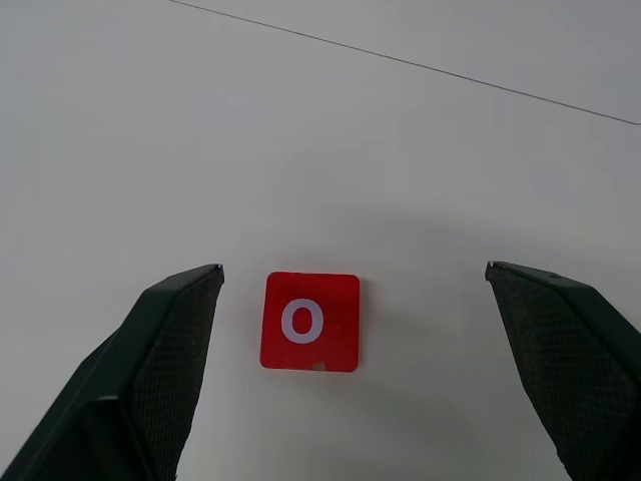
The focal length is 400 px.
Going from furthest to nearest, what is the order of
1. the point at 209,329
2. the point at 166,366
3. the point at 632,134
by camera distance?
1. the point at 632,134
2. the point at 209,329
3. the point at 166,366

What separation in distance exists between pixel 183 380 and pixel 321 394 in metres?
0.060

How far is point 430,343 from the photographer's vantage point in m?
0.129

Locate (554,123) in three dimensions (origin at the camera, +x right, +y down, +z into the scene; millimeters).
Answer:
(104, -51, 169)

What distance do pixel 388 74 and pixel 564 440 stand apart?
0.157m

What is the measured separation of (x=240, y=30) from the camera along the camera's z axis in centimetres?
19.0

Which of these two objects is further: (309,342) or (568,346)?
(309,342)

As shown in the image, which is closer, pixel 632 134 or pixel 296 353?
pixel 296 353

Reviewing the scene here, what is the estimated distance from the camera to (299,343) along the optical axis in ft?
0.387

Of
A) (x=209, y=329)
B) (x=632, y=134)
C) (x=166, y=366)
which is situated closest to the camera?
(x=166, y=366)

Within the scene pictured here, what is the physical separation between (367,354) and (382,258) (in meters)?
0.034

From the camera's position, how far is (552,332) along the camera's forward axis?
0.075 meters

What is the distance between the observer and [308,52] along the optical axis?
18.5 cm

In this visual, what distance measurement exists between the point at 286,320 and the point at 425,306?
48 mm

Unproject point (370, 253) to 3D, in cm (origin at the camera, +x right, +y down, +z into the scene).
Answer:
(2.0, 0.5, 14.3)

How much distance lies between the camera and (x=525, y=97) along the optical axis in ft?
0.572

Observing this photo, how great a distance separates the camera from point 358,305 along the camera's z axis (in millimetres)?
123

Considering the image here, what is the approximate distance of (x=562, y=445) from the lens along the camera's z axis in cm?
7.2

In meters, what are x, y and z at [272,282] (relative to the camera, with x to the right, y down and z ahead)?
(-0.013, 0.013, 0.124)

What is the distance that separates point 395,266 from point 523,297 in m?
0.058

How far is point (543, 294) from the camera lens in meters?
0.077
